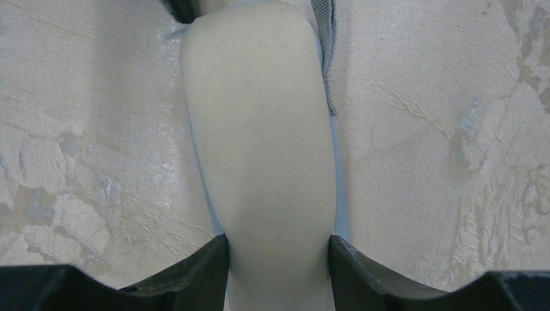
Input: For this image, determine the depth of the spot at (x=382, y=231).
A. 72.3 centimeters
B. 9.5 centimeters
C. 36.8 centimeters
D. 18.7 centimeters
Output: D. 18.7 centimeters
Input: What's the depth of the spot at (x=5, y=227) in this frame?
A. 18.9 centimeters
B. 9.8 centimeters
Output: A. 18.9 centimeters
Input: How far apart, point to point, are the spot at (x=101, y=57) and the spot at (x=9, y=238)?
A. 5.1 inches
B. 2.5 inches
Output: A. 5.1 inches
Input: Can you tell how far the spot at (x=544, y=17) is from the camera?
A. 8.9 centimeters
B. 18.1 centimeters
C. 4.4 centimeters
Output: B. 18.1 centimeters
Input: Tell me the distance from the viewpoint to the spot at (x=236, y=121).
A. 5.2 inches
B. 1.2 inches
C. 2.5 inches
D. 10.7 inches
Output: A. 5.2 inches
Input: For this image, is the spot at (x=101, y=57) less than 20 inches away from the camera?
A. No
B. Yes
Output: B. Yes
